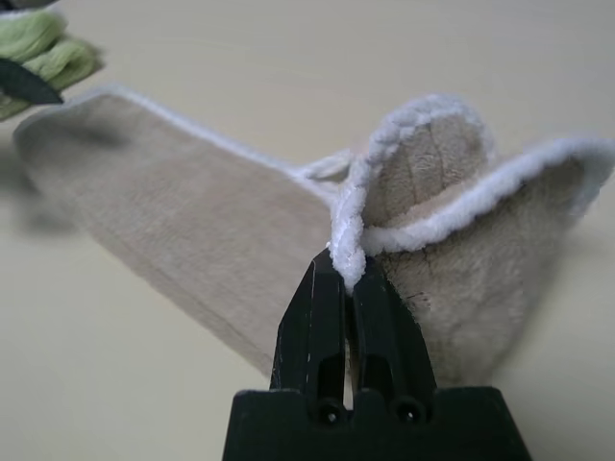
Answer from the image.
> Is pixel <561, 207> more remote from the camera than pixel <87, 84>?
no
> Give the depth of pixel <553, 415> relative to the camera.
approx. 17.1 cm
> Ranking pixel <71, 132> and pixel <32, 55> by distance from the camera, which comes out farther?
pixel <32, 55>
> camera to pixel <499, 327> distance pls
approx. 17.2 cm
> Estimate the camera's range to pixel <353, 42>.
approx. 40.4 cm
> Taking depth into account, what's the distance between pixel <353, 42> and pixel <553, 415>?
approx. 37.4 cm
